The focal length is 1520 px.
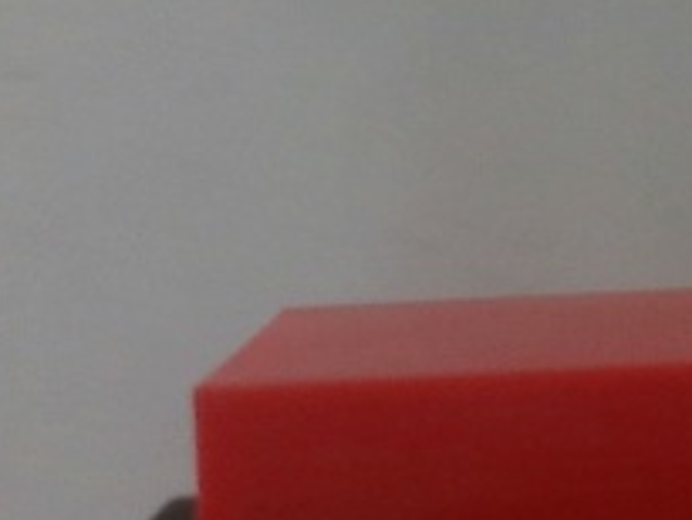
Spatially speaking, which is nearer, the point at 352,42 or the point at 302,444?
the point at 302,444

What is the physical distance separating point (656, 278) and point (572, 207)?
1.4 centimetres

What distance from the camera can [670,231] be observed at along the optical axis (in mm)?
189

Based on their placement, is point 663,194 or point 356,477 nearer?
point 356,477

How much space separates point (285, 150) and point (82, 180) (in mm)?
25

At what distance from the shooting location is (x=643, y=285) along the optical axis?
7.45 inches

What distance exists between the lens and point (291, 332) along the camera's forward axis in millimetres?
156

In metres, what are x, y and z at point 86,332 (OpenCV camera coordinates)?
(-0.031, 0.009, 0.194)

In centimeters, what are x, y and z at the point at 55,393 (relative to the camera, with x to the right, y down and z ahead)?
(-3.5, 1.6, 19.4)

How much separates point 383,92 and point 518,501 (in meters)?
0.098

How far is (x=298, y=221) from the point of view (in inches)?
7.59

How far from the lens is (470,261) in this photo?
191mm

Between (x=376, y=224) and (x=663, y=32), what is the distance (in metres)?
0.044

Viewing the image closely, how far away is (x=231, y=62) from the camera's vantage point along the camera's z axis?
194 millimetres

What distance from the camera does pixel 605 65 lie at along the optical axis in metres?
0.191

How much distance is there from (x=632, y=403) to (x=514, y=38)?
0.097 m

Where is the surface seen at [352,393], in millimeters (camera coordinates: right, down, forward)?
(0, 9, 105)

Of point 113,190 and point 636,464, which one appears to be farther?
point 113,190

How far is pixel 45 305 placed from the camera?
0.195 meters

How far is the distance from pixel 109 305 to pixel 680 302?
7.2 centimetres

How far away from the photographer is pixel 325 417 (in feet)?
0.343
